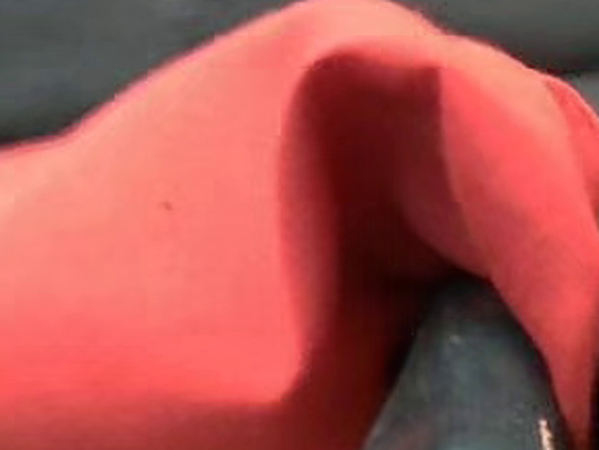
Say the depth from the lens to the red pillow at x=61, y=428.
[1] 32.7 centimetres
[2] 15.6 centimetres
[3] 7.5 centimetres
3
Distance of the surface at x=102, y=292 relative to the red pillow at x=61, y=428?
1.2 centimetres
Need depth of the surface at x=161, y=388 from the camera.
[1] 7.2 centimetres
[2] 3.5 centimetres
1
